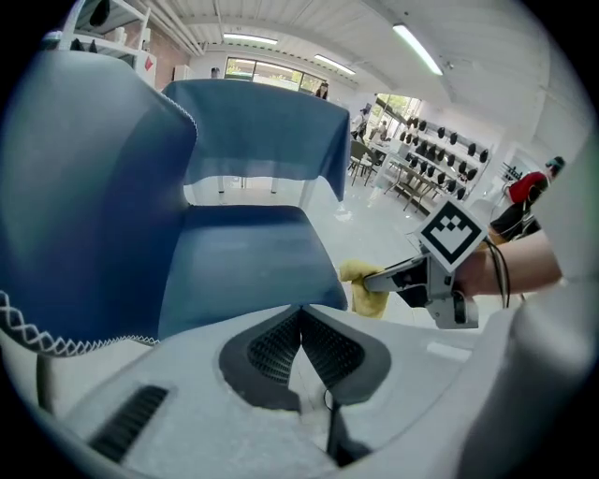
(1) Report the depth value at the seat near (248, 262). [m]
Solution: ~0.292 m.
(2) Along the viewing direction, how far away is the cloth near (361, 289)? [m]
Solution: ~0.231 m.
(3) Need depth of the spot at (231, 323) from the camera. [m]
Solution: ~0.073 m.
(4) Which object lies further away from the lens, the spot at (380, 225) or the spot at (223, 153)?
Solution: The spot at (380, 225).
